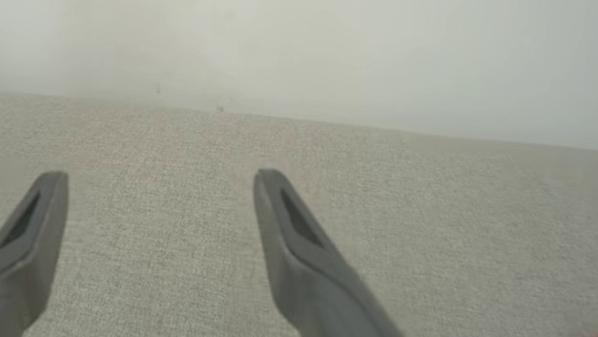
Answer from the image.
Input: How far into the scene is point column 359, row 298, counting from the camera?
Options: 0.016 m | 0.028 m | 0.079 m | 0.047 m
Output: 0.079 m
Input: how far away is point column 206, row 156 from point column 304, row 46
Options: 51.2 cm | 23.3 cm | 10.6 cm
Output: 23.3 cm
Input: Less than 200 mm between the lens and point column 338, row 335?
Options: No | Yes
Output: Yes
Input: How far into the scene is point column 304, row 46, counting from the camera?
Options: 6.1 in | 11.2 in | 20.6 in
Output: 20.6 in
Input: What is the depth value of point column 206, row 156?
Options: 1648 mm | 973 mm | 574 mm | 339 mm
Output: 339 mm
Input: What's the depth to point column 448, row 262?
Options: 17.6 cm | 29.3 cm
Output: 29.3 cm
